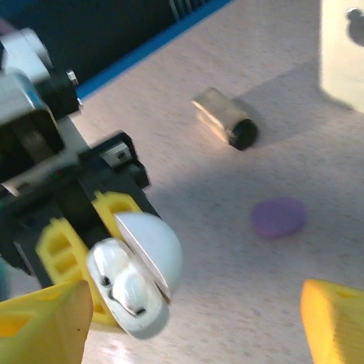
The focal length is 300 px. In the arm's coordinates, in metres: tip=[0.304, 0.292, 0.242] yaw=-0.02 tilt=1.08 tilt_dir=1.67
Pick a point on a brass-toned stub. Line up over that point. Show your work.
Brass-toned stub: pixel (226, 122)
Spot straight below the gripper: (252, 357)
Error right in the image ≈ 0.002 m
Error up in the image ≈ 0.268 m
Image right, in the arm's axes = (cos(yaw), sin(yaw)) = (cos(-0.02), sin(-0.02)) = (1.000, -0.020)
Image up, in the arm's axes = (-sin(yaw), cos(yaw)) = (0.020, 1.000)
Move = error right × image right + error up × image up = 0.002 × (1.000, -0.020) + 0.268 × (0.020, 1.000) = (0.007, 0.268) m
Target = tip + move = (0.304, 0.292) + (0.007, 0.268) = (0.311, 0.560) m
Length of the move = √(0.007² + 0.268²) = 0.268 m
Already lined up (within 0.02 m)? 0.268 ≥ 0.02, so no
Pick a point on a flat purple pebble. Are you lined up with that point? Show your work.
Flat purple pebble: pixel (279, 217)
Spot straight below the gripper: (252, 357)
Error right in the image ≈ 0.046 m
Error up in the image ≈ 0.129 m
Image right, in the arm's axes = (cos(yaw), sin(yaw)) = (cos(-0.02), sin(-0.02)) = (1.000, -0.020)
Image up, in the arm's axes = (-sin(yaw), cos(yaw)) = (0.020, 1.000)
Move = error right × image right + error up × image up = 0.046 × (1.000, -0.020) + 0.129 × (0.020, 1.000) = (0.049, 0.128) m
Target = tip + move = (0.304, 0.292) + (0.049, 0.128) = (0.353, 0.420) m
Length of the move = √(0.049² + 0.128²) = 0.137 m
Lined up (within 0.02 m)? 0.137 ≥ 0.02, so no
